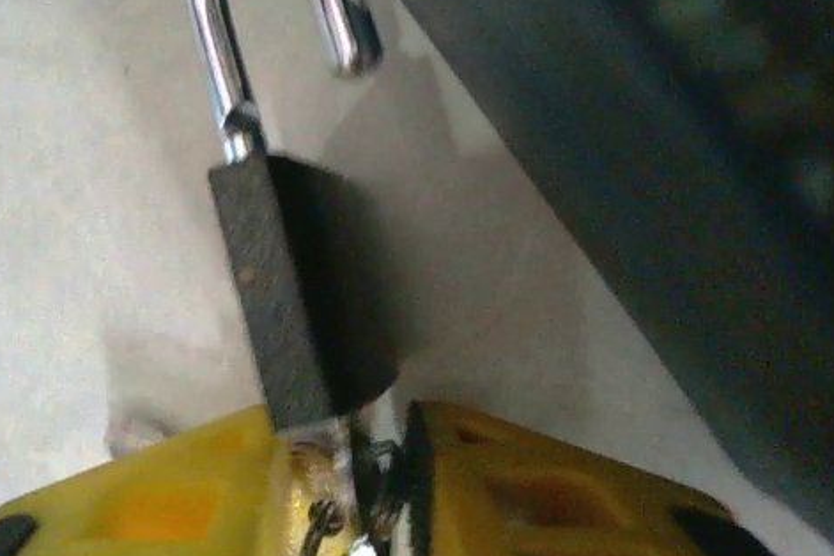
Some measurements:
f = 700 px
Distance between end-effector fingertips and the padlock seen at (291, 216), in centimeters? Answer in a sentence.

Measured at the fingertips, my distance to the padlock seen at (291, 216) is 3.7 centimeters.

